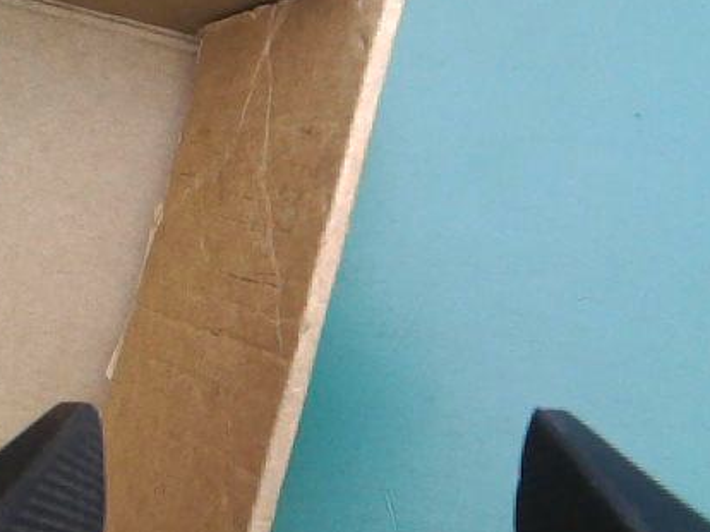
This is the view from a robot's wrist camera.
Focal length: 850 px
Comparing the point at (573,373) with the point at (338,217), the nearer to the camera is the point at (338,217).
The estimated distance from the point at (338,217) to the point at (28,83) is 16cm.
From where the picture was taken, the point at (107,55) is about 28cm away.
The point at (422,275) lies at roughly 30cm from the camera.
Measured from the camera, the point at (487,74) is 30cm away.
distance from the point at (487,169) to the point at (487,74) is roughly 3cm
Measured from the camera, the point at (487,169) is 30cm away.
